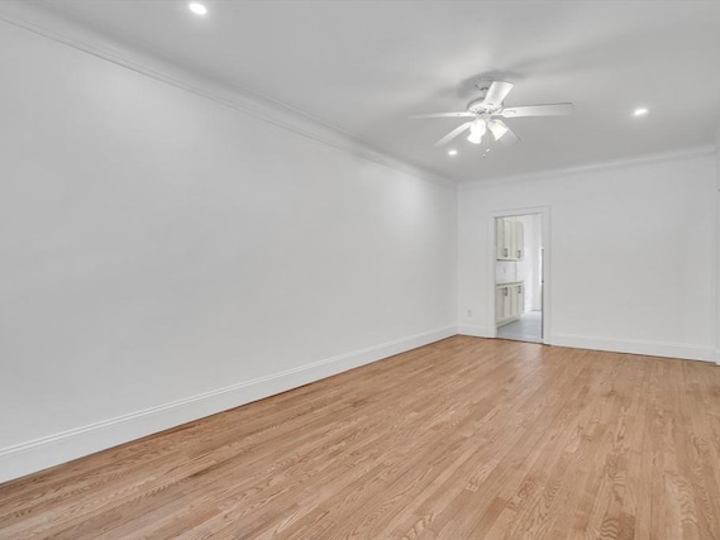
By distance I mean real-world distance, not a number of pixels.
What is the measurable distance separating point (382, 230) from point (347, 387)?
201 centimetres

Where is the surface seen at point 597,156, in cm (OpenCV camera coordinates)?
(315, -150, 466)

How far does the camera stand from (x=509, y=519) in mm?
1647

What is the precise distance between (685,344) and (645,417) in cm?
250

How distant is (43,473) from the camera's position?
7.01 feet

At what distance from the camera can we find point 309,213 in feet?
12.1

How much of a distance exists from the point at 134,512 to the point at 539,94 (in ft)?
12.9

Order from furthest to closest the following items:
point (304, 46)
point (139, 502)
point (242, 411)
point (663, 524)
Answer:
point (242, 411) → point (304, 46) → point (139, 502) → point (663, 524)

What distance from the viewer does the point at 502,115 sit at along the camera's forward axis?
9.73 ft

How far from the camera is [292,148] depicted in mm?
3545

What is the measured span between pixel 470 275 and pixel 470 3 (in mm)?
4577

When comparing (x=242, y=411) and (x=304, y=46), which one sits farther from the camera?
(x=242, y=411)

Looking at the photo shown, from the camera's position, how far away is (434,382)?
3.67m

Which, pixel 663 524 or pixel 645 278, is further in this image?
pixel 645 278

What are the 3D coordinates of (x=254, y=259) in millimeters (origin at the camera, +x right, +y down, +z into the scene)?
(-921, -89, 3229)

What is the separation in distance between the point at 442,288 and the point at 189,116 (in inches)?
168

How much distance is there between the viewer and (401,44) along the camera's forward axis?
95.1 inches

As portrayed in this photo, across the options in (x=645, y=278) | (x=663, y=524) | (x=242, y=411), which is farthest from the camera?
(x=645, y=278)

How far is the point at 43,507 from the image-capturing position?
6.03ft

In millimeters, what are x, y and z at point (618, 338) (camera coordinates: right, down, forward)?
(3528, 933, 4806)

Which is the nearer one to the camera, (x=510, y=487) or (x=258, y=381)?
(x=510, y=487)

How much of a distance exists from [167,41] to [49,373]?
223 centimetres

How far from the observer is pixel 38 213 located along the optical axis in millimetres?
2194
